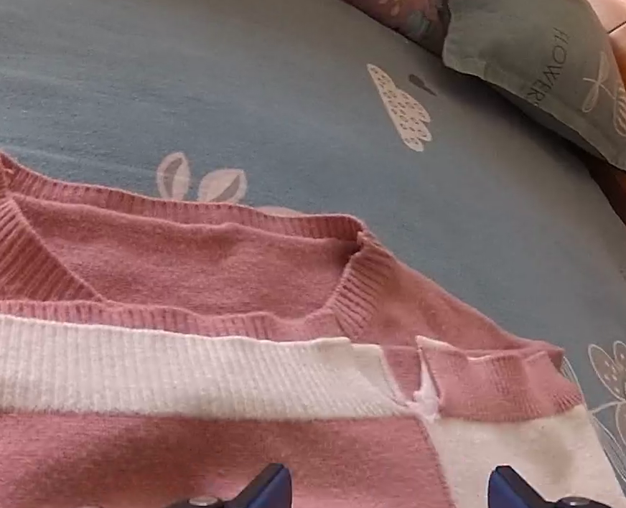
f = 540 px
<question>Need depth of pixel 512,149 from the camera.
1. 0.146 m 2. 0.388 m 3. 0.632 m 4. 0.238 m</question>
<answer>3.</answer>
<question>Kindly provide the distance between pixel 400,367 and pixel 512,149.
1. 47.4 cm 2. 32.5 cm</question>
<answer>1.</answer>
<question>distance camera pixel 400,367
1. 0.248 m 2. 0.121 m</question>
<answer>1.</answer>
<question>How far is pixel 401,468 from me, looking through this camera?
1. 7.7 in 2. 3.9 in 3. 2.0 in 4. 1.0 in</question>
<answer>1.</answer>
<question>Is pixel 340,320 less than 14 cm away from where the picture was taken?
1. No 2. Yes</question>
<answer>1.</answer>
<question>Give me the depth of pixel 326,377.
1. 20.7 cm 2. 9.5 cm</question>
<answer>1.</answer>
